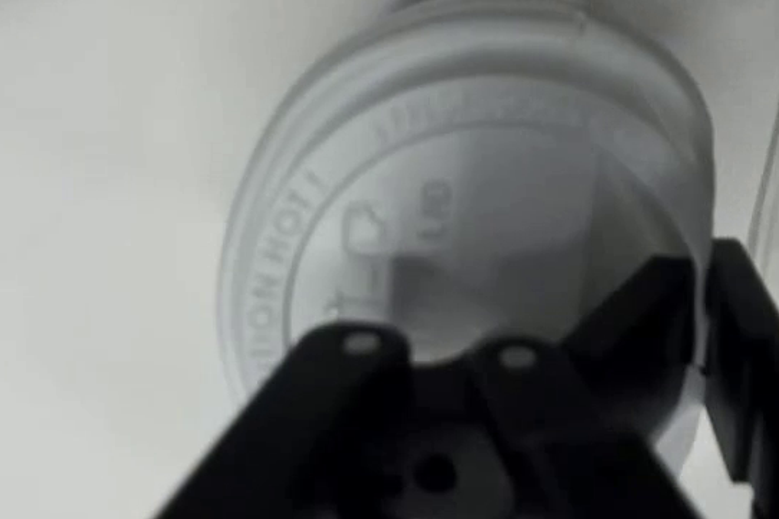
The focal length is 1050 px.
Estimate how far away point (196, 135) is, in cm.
21.5
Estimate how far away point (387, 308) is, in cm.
16.1
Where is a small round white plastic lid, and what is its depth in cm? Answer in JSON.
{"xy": [479, 171], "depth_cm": 15.7}
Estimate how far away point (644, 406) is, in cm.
11.7
